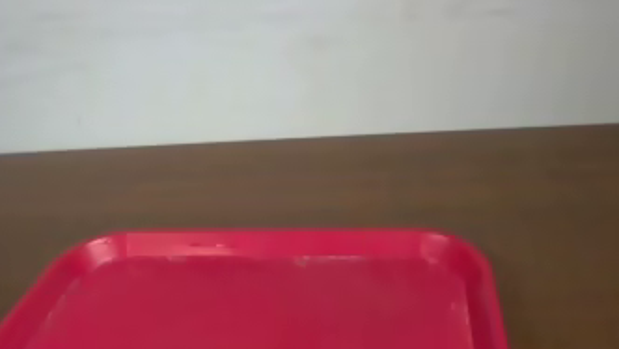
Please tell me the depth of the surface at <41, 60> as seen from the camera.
0.625 m.

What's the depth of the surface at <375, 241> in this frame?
0.428 m.

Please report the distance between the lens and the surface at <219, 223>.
0.497 m.

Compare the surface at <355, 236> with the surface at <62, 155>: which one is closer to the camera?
The surface at <355, 236>.

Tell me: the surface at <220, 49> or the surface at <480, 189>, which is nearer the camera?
The surface at <480, 189>.

